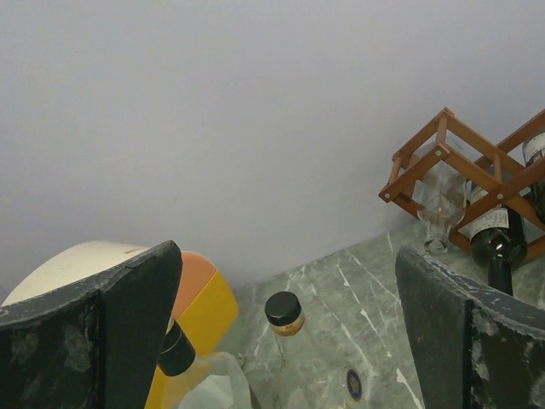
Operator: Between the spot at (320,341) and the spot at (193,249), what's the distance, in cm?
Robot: Close to 27.1 cm.
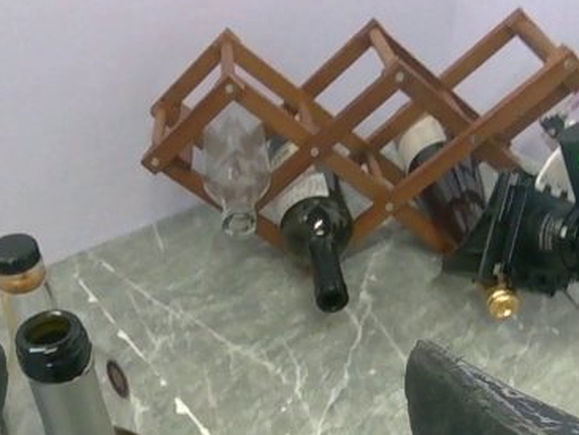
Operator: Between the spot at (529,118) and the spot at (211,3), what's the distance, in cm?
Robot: Close to 36.5 cm.
